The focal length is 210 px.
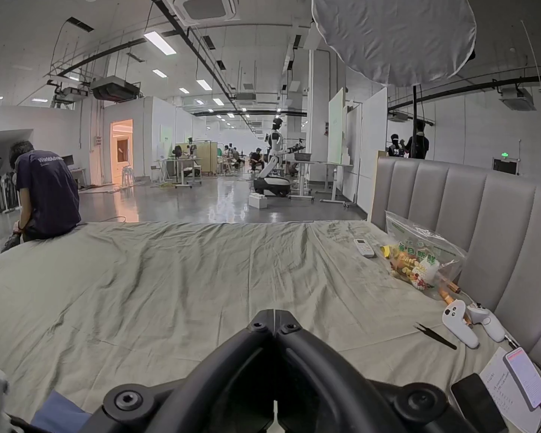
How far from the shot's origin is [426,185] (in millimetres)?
614

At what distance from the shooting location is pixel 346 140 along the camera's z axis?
3.811 meters

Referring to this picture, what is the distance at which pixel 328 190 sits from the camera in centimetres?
491.8

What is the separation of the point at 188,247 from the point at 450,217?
89.6cm

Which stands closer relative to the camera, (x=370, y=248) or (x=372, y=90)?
(x=370, y=248)

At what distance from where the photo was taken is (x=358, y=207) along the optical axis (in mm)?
3508

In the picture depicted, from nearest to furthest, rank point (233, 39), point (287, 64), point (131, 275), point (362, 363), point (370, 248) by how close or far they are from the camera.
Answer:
point (362, 363)
point (131, 275)
point (370, 248)
point (233, 39)
point (287, 64)

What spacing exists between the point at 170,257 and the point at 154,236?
0.227m

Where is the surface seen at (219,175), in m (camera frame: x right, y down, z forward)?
(-1.677, -1.342, 6.741)

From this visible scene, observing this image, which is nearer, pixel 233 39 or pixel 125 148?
pixel 233 39

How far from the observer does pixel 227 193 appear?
14.698 feet

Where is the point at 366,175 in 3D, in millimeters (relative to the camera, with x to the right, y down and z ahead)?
(1430, -623, 2920)

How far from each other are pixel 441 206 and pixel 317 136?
17.380 ft

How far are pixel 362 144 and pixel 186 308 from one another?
11.117ft

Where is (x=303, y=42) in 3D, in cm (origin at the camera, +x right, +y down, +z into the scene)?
(96.5, -526.8, 497.5)

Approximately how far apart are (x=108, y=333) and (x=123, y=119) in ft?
25.958

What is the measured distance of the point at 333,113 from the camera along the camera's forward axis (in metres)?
4.003

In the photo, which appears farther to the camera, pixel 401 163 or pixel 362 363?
pixel 401 163

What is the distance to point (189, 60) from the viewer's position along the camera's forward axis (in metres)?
5.451

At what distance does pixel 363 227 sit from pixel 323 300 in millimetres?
623

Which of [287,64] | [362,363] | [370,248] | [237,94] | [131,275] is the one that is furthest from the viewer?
[237,94]

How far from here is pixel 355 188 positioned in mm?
3458

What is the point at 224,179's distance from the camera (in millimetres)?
6253
